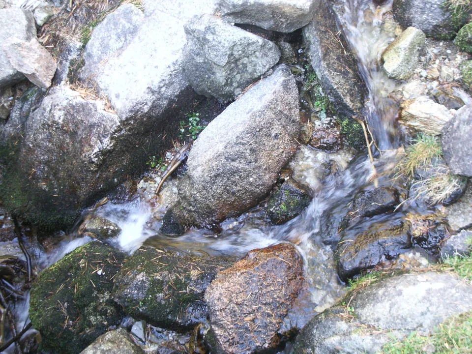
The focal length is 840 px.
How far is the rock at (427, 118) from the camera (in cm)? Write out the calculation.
Endpoints: (401, 104), (444, 125)
True size ≈ 17.9 cm
Size in pixels = √((444 - 401)² + (125 - 104)²) = 48 px
Distance from the camera = focal length × true size / size in pixels = 840 × 17.9 / 48 = 313.2 cm
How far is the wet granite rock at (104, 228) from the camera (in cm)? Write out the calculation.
Endpoints: (87, 221), (118, 234)
True size ≈ 10.5 cm
Size in pixels = √((118 - 87)² + (234 - 221)²) = 34 px
Distance from the camera = focal length × true size / size in pixels = 840 × 10.5 / 34 = 259.4 cm
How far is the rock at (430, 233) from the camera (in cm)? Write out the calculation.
Endpoints: (410, 233), (450, 234)
True size ≈ 12.1 cm
Size in pixels = √((450 - 410)² + (234 - 233)²) = 40 px
Distance from the camera = focal length × true size / size in pixels = 840 × 12.1 / 40 = 254.1 cm
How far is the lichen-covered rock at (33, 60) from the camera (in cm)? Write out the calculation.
Endpoints: (7, 42), (50, 85)
True size ≈ 23.4 cm
Size in pixels = √((50 - 7)² + (85 - 42)²) = 61 px
Distance from the camera = focal length × true size / size in pixels = 840 × 23.4 / 61 = 322.2 cm
